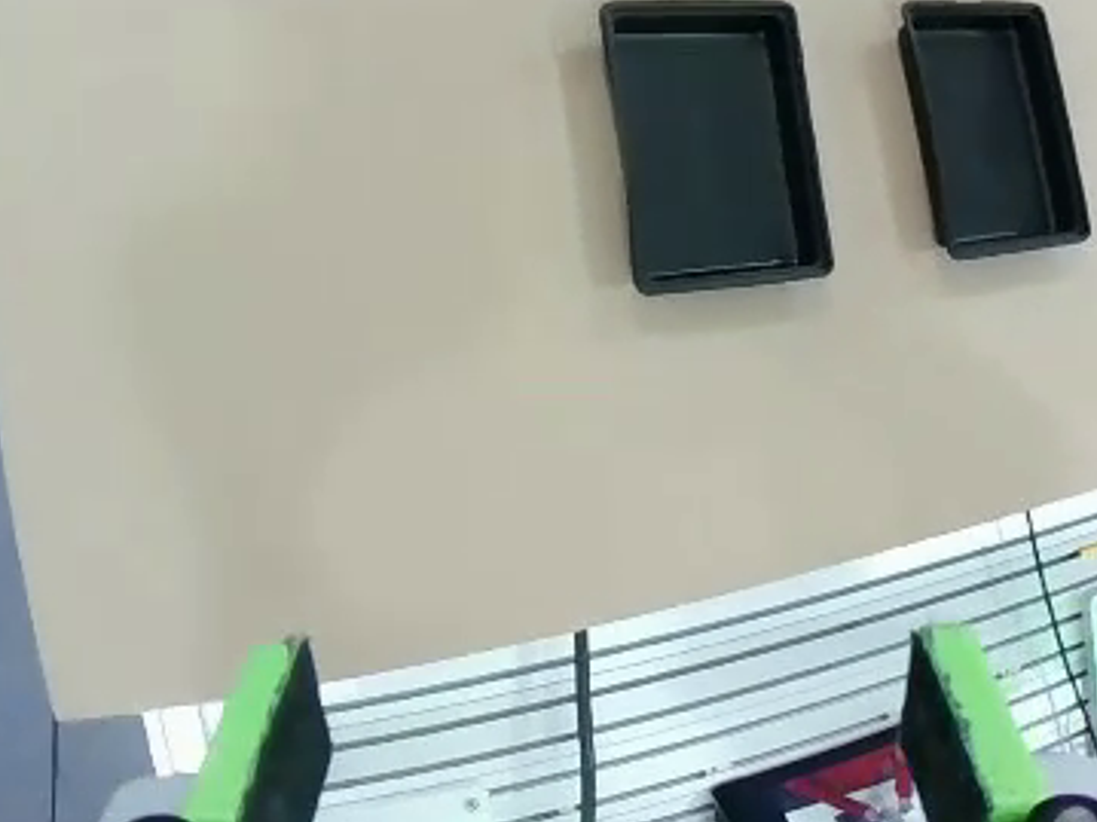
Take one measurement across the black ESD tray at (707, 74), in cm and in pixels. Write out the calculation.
Real size ~ 12.9 cm
Edges: (622, 152), (810, 128)
Size in pixels = sqrt((810 - 622)**2 + (152 - 128)**2) = 190 px
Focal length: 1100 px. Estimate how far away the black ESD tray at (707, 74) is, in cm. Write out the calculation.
Distance = focal length * real size / size in pixels = 1100 * 12.9 / 190 = 74.7 cm
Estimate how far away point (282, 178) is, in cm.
63.7
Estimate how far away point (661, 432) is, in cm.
69.8
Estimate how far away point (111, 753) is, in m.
1.341
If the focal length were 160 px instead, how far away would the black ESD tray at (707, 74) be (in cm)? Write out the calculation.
Distance = focal length * real size / size in pixels = 160 * 12.9 / 190 = 10.9 cm
